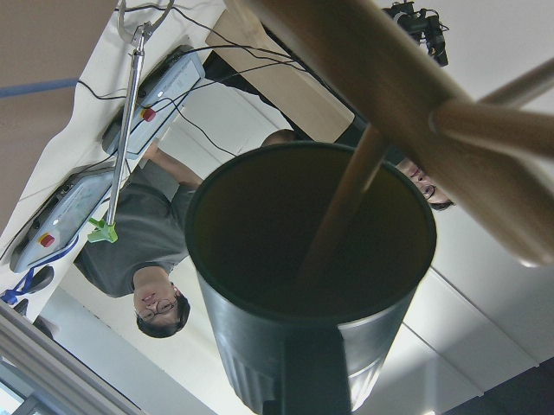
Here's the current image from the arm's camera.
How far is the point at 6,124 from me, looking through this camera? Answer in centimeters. 36.5 centimeters
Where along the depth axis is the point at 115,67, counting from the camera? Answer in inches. 27.0 inches
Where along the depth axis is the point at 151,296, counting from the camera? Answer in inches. 57.4 inches
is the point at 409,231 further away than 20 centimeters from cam no
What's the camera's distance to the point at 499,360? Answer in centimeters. 265.3 centimeters
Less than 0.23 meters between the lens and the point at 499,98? yes
